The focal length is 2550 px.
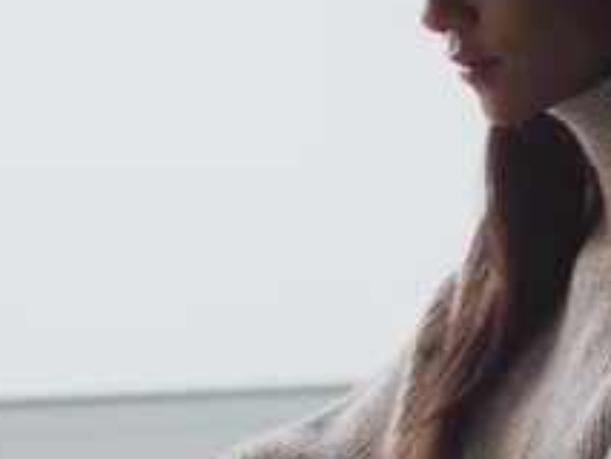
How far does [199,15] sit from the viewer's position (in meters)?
3.98

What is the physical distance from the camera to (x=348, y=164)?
4.14 m

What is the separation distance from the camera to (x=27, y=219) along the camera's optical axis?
385cm

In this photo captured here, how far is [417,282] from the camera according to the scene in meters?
4.25

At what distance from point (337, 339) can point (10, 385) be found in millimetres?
583

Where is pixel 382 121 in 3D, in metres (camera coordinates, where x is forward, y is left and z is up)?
(4.17, -0.13, 0.17)

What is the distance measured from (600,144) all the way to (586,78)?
50mm

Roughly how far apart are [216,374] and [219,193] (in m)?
0.30

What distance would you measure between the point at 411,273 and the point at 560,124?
2339 mm

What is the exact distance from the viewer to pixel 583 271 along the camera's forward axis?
1.80 metres

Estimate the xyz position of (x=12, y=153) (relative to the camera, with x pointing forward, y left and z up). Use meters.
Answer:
(3.82, 0.44, 0.11)

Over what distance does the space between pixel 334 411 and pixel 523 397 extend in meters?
0.20

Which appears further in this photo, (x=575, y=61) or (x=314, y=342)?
(x=314, y=342)

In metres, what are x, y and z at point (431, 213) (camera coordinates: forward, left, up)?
(4.24, -0.21, 0.03)

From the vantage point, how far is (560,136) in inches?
75.2

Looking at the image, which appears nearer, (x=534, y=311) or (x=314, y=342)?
(x=534, y=311)

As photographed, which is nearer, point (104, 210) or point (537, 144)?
point (537, 144)

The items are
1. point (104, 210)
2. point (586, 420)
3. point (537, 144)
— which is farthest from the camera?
point (104, 210)

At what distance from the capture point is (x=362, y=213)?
4.17 metres

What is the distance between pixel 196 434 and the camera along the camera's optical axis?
13.1 ft

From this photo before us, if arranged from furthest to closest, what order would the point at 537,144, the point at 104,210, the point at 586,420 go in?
the point at 104,210 > the point at 537,144 > the point at 586,420

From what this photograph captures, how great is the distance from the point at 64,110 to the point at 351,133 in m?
0.52

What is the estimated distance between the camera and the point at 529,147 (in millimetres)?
1903
